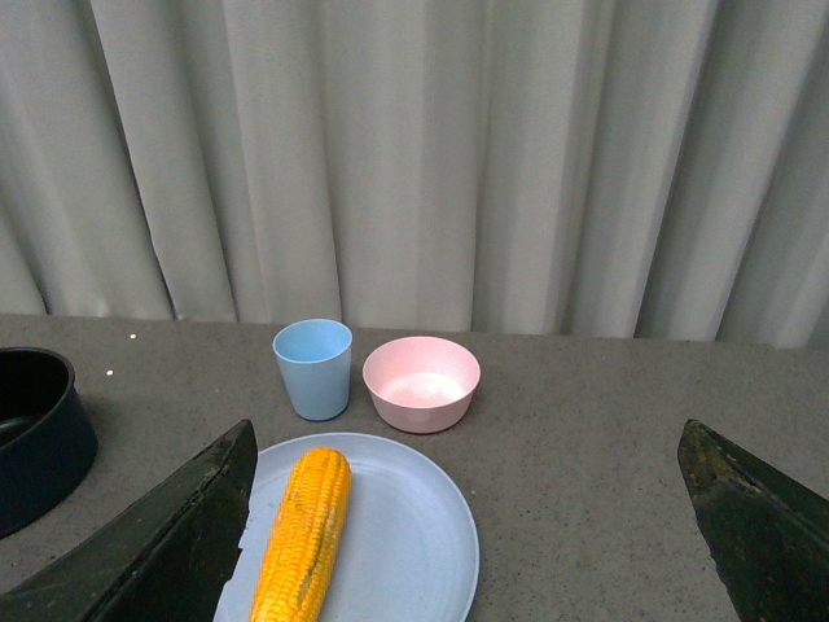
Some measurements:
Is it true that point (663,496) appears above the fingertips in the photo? Nope.
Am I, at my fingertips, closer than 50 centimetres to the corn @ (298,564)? yep
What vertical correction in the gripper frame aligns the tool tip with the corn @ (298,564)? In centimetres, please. The up/down offset of the corn @ (298,564) from the tool axis, in the tool frame, is 24.0 centimetres down.
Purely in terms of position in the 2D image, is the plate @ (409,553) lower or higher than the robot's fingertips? In the 2D image, the plate @ (409,553) appears lower than the robot's fingertips.
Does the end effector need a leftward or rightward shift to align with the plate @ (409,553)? Confirmed: left.
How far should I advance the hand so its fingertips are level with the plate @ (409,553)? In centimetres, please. 17.3 centimetres from the fingertips.
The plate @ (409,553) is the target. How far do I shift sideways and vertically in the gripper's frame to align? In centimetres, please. Shift 1.3 centimetres to the left and 28.3 centimetres down.
